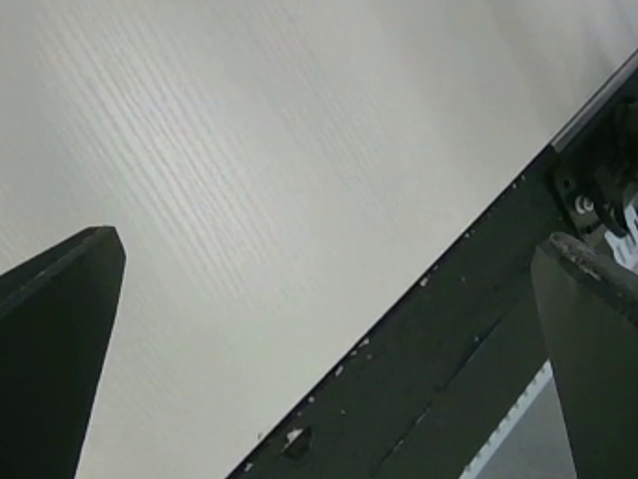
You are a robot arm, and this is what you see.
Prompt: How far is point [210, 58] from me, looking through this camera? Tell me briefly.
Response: Seen from the camera, point [210, 58] lies at a depth of 36.1 cm.

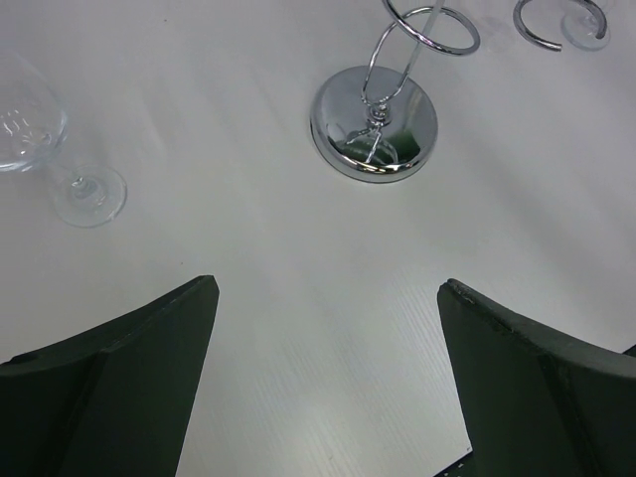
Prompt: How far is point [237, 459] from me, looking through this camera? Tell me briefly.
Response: Seen from the camera, point [237, 459] lies at a depth of 33.6 cm.

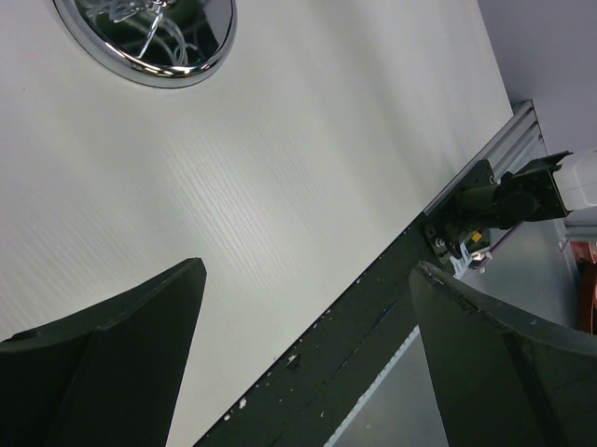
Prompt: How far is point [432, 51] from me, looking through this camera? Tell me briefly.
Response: Seen from the camera, point [432, 51] lies at a depth of 52.5 cm.

